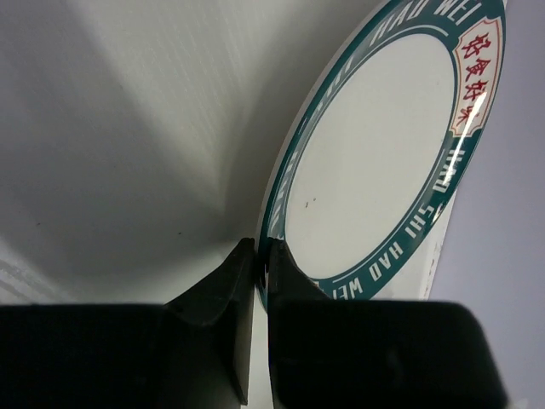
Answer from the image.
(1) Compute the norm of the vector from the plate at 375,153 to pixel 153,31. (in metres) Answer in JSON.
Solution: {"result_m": 0.131}
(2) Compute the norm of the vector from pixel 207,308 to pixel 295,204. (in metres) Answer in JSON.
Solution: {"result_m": 0.091}
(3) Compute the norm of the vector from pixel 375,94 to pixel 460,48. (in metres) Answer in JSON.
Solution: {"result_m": 0.064}
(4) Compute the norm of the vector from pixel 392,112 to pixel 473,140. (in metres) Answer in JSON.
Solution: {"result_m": 0.097}
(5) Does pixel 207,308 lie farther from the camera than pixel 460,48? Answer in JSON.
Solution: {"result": false}
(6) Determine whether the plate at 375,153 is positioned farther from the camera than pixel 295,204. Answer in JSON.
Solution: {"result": true}
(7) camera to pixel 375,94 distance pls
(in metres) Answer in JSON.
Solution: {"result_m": 0.155}
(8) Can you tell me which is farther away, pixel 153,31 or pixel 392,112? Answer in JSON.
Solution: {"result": "pixel 392,112"}
